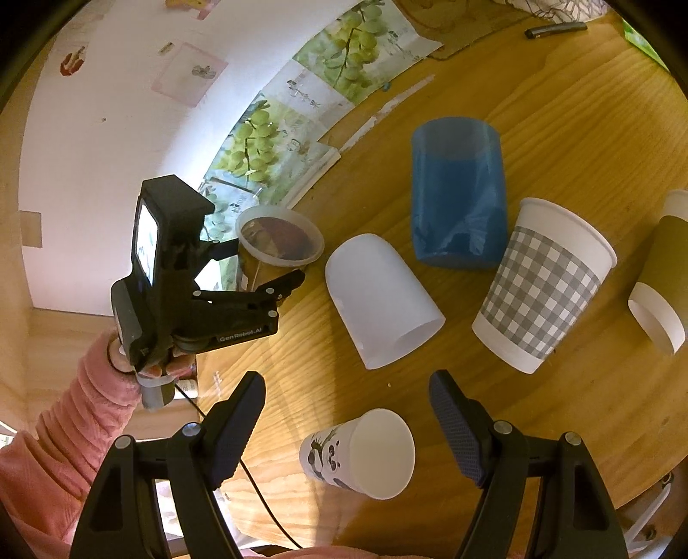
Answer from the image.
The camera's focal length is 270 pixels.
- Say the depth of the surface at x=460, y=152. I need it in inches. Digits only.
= 6
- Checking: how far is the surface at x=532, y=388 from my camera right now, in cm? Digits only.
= 15
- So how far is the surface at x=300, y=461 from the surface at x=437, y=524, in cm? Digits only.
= 14
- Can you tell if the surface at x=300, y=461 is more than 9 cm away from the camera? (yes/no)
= yes
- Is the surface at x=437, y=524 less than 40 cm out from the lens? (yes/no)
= yes
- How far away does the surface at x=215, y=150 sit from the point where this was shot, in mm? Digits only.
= 290
